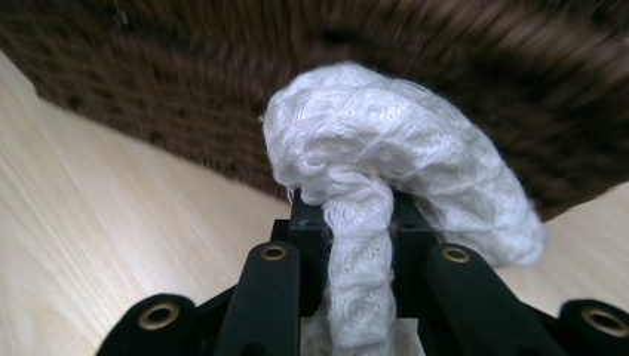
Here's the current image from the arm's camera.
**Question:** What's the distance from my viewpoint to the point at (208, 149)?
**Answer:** 160 millimetres

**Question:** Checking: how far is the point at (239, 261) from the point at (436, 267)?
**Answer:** 111 millimetres

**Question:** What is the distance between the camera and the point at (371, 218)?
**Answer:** 75 millimetres

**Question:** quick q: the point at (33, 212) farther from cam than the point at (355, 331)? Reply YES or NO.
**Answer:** YES

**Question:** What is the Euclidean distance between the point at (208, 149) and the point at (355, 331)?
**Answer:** 120 millimetres

